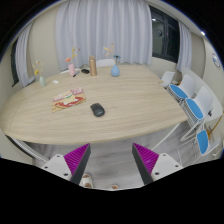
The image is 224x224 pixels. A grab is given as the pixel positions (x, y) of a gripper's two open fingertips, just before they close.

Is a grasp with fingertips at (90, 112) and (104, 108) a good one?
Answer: Yes

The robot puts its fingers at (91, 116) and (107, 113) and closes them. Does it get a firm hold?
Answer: Yes

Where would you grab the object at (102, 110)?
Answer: [[91, 114], [105, 109]]

